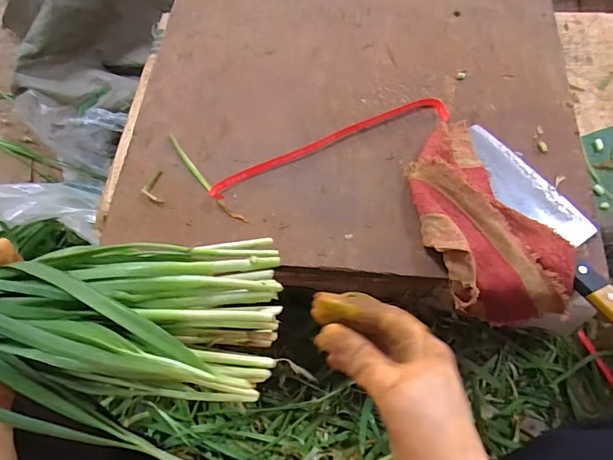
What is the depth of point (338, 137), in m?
0.48
